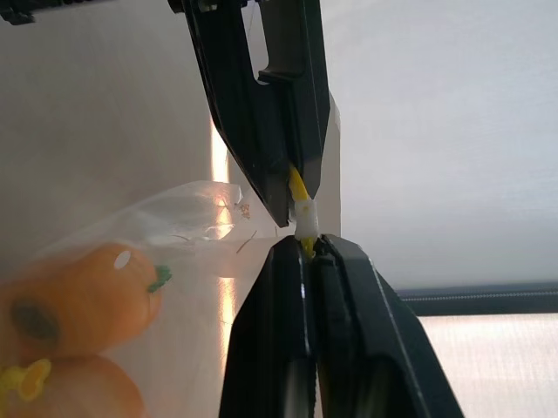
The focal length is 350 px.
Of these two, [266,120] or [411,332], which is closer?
[411,332]

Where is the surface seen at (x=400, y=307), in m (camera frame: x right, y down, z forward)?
(0.024, 0.018, 0.064)

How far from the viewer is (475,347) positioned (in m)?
0.706

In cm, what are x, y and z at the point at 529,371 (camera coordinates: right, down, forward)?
(48.7, 30.6, 64.6)

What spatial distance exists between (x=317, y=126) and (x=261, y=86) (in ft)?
0.060

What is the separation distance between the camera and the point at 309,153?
93mm

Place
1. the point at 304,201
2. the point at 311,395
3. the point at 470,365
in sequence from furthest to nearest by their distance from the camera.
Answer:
the point at 470,365
the point at 304,201
the point at 311,395

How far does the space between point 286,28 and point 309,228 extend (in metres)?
0.055

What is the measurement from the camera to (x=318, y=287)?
7.0 cm

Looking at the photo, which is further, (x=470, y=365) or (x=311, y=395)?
(x=470, y=365)

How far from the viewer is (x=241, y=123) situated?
0.091 meters

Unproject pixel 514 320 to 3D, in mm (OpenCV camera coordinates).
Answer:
(498, 226, 701)

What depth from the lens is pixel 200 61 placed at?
3.28 inches

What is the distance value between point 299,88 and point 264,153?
0.020m

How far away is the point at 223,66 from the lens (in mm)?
83

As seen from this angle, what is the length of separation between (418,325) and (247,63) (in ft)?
0.233

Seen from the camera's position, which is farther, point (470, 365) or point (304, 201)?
point (470, 365)

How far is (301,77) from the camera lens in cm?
9.1

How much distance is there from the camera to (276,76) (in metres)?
0.093

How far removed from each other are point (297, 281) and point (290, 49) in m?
0.063

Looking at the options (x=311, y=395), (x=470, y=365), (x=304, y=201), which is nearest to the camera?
(x=311, y=395)

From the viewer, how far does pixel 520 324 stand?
69.3cm
